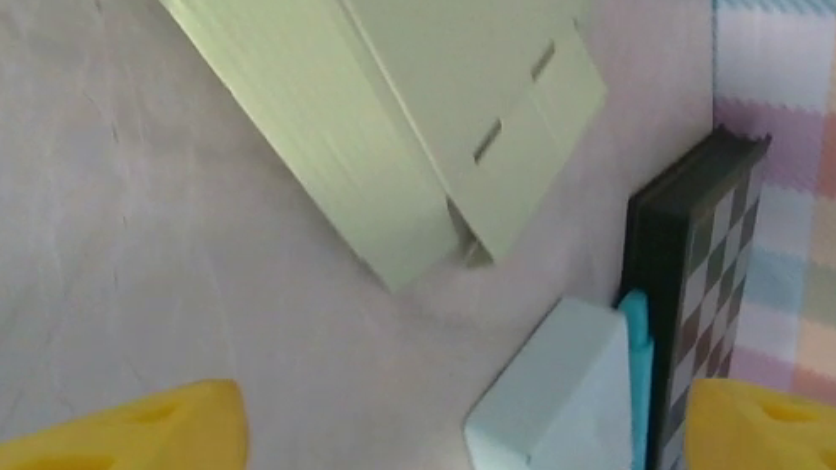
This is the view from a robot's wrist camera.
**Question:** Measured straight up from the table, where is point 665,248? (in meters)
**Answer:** 0.029

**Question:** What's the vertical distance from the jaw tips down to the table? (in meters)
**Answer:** 0.123

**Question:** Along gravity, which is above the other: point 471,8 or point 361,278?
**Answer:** point 471,8

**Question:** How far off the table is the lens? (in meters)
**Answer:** 0.169

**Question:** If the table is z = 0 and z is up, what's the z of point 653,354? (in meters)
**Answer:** 0.029

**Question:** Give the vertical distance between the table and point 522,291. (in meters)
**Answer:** 0.000

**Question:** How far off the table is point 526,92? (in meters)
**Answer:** 0.028

